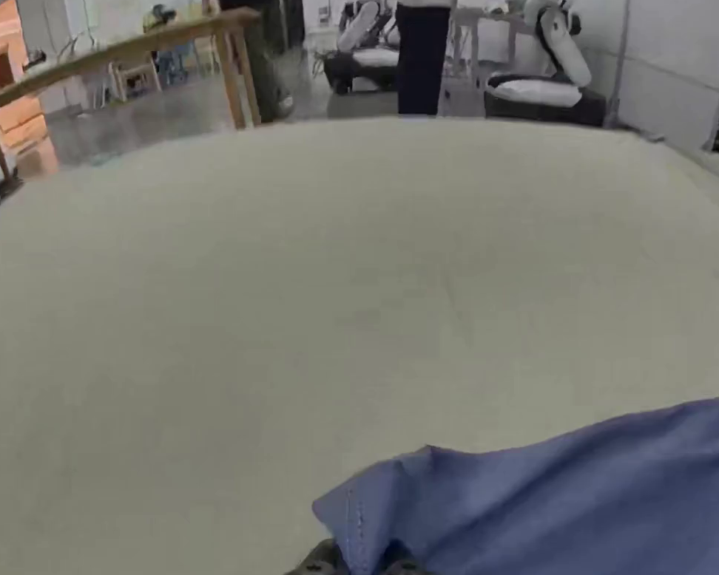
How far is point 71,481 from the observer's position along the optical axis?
215 millimetres

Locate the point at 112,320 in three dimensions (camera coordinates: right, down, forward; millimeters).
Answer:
(-232, 24, 352)

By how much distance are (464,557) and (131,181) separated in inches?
30.18

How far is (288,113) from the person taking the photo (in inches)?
123.47

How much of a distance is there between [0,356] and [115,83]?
6634 mm

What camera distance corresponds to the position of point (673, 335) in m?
0.30

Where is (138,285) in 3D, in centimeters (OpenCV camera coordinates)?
(-22.6, -0.8, 39.6)

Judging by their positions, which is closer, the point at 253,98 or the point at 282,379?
the point at 282,379

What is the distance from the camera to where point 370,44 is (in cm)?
341.7

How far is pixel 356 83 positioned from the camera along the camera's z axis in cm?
329.7

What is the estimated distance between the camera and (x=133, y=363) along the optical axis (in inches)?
11.93

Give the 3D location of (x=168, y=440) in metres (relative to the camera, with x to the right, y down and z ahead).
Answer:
(-0.126, 0.096, 0.242)

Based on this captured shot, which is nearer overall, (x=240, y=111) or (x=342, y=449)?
(x=342, y=449)

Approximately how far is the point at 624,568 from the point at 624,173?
681 mm

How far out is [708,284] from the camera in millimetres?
359

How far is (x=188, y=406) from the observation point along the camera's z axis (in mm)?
264

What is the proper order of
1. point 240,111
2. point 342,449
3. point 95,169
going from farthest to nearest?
point 240,111
point 95,169
point 342,449

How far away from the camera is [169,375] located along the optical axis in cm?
29.0

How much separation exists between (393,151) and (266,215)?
0.913ft

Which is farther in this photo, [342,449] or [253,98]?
[253,98]

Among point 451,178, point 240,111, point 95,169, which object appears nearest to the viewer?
point 451,178

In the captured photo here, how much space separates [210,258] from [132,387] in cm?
17.6

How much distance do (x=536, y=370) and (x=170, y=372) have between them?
269mm
